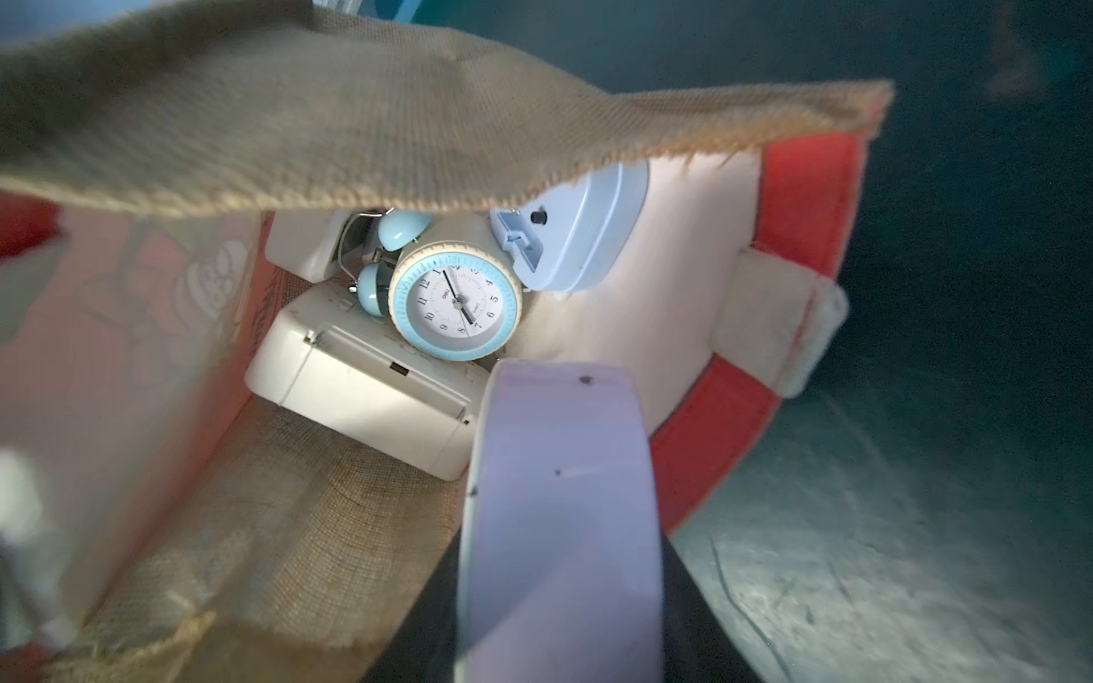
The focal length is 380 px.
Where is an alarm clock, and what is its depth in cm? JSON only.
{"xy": [453, 288], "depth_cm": 21.0}
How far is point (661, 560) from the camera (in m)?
0.08
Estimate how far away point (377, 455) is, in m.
0.22
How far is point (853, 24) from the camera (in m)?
0.15
